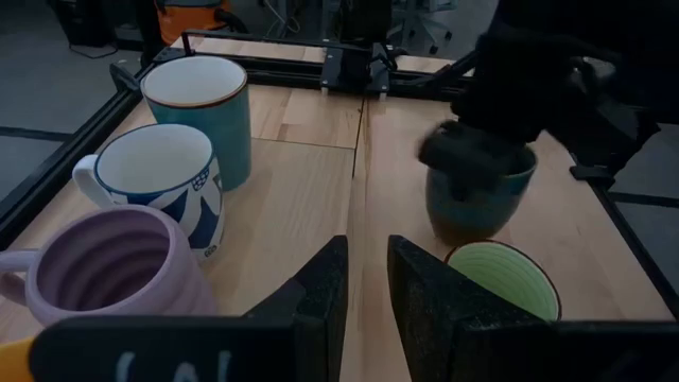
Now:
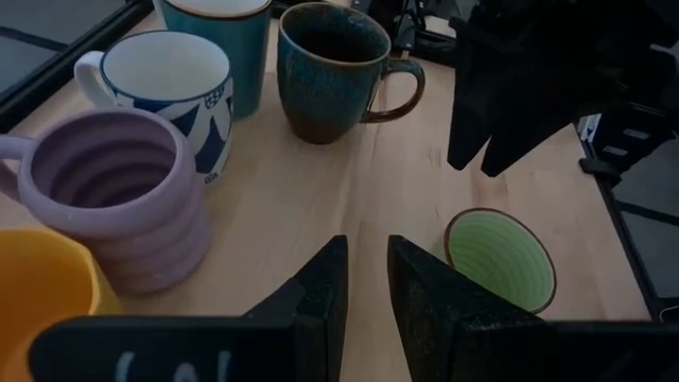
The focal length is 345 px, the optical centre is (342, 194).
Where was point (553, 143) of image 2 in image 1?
[540, 157]
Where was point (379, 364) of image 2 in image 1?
out of view
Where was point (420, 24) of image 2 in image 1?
[392, 66]
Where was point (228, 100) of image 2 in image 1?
[215, 178]
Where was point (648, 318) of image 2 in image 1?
[671, 319]
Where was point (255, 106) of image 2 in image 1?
[246, 173]
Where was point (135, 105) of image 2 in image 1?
[129, 201]
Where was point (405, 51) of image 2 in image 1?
[382, 93]
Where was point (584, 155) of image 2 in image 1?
[573, 163]
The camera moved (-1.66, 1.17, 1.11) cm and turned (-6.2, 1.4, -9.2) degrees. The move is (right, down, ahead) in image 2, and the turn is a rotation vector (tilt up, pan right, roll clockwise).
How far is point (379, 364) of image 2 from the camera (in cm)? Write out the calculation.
Same point in image 1: out of view, so can't triangulate
Depth by eye: about 29.0 cm
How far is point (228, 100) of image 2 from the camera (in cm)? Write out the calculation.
Same point in image 1: (215, 178)
Lens distortion: small
Corrected for the turn = (215, 178) rotated by (6.2, -1.4, 9.2) degrees = (211, 119)
Disparity in y = 119 - 100 = 19 px
Pixels from centre = 119 - 194 = -75 px
Depth = (focal length * move down - pixels from centre * move ahead) / disparity = (345 * 1.17 - (-75) * 1.11) / 19 = (403.65 - (-83.25)) / 19 = 486.9 / 19 = 25.6 cm
